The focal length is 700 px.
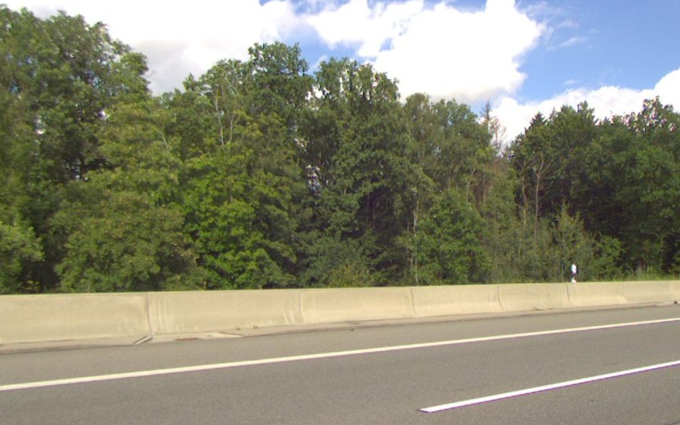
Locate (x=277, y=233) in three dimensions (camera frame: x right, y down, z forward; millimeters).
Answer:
(-4630, 1579, 52124)

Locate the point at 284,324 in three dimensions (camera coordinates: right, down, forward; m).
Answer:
(-1.18, 2.29, 14.75)

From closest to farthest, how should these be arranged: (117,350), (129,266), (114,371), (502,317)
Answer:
1. (114,371)
2. (117,350)
3. (502,317)
4. (129,266)

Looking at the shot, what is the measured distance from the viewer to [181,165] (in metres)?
53.2

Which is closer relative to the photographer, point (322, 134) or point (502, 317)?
point (502, 317)

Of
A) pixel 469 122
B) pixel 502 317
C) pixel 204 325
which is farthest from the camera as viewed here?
pixel 469 122

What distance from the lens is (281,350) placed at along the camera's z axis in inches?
442

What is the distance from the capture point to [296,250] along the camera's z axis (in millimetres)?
58604

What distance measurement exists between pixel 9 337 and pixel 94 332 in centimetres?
138

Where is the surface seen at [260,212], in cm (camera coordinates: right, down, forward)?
(-620, 0, 5464)

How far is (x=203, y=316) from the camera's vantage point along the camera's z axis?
13755 millimetres

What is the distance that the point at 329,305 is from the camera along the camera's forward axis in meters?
15.8

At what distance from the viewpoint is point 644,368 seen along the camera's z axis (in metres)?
9.60

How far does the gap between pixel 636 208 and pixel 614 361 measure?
198 feet

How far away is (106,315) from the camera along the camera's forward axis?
12.6 m

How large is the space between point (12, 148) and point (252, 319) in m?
32.3

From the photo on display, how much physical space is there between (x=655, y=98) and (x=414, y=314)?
56.2m

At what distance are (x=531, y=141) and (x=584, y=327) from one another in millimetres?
66963

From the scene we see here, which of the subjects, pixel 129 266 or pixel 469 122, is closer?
pixel 129 266

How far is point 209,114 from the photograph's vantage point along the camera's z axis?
5245 cm

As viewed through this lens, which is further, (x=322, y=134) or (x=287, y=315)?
(x=322, y=134)

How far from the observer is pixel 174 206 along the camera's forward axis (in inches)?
1814

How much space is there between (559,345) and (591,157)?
57187mm
